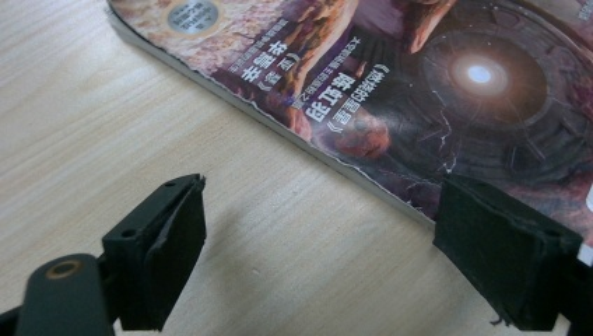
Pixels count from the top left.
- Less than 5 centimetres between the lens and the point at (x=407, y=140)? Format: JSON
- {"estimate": false}
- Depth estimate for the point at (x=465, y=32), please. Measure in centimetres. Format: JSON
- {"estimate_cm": 13.2}
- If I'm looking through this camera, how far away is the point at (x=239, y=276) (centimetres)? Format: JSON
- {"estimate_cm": 10.5}
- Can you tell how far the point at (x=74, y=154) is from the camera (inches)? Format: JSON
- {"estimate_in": 5.0}
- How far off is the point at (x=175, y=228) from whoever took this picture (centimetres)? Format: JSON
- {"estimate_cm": 7.3}
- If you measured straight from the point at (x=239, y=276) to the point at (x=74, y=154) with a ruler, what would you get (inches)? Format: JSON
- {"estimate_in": 3.5}
